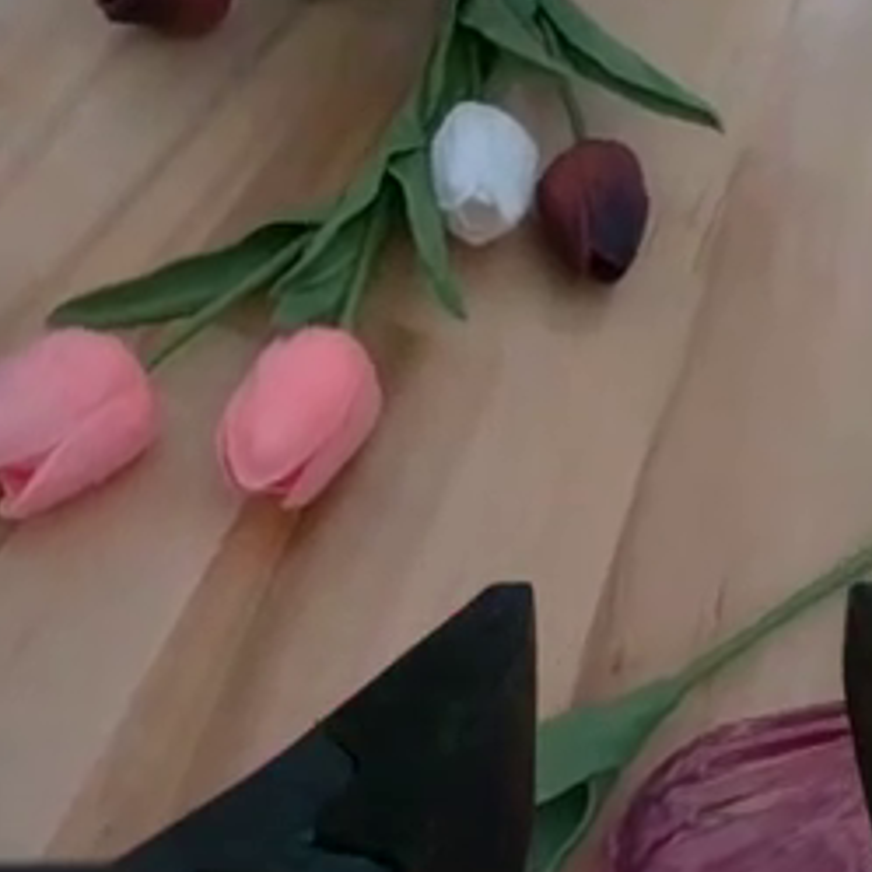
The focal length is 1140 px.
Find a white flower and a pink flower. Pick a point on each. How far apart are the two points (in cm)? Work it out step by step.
White flower: pixel (485, 141), depth ≈ 34.1 cm
Pink flower: pixel (302, 400), depth ≈ 27.9 cm
Offset in the image plane ≈ 8.9 cm
Depth offset = 34.1 - 27.9 = 6.2 cm
Straight-line distance = sqrt(offset in the image plane^2 + depth offset^2) = sqrt(8.9^2 + 6.2^2) = 10.8 cm
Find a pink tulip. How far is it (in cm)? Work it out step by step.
Location: (54, 414)
Opposite edges: (15, 350), (83, 488)
Size in the image = sqrt((83 - 15)^2 + (488 - 350)^2) = 154 px
Real size ≈ 3.7 cm
Distance = focal length * real size / size in the image = 1140 * 3.7 / 154 = 27.4 cm
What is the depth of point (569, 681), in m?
0.286
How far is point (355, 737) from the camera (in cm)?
7.3
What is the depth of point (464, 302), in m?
0.339
